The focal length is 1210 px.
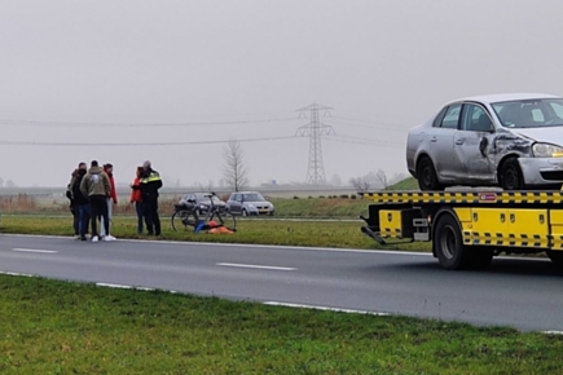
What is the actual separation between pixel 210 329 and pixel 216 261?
393 inches

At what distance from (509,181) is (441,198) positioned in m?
1.37

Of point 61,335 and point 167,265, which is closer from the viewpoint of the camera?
point 61,335

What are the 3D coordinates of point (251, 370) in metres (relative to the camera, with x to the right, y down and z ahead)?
(-0.23, 1.39, 9.24)

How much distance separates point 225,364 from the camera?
9584 mm

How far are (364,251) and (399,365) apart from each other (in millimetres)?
14625

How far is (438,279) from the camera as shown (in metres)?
16.7

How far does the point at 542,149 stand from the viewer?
16524 millimetres

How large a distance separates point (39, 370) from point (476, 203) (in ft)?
29.4

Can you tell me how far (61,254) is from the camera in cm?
2534

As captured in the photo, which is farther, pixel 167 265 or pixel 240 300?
pixel 167 265

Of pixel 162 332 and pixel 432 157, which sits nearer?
pixel 162 332

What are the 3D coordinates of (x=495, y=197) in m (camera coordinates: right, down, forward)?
(3.00, 0.14, 16.88)

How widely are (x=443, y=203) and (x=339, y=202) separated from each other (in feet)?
146

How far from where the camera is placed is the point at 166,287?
16.8 m

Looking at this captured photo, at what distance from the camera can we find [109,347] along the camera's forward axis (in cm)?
1083

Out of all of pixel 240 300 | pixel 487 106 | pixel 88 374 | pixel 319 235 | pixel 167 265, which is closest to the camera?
pixel 88 374

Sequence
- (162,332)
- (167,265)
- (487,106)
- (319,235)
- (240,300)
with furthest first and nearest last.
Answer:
(319,235), (167,265), (487,106), (240,300), (162,332)

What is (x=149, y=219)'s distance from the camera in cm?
3118

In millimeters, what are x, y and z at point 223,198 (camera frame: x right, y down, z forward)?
(-3361, 633, 70015)

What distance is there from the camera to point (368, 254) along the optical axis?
74.9 feet

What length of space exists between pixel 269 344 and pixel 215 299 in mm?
3569

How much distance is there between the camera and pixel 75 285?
1640 cm
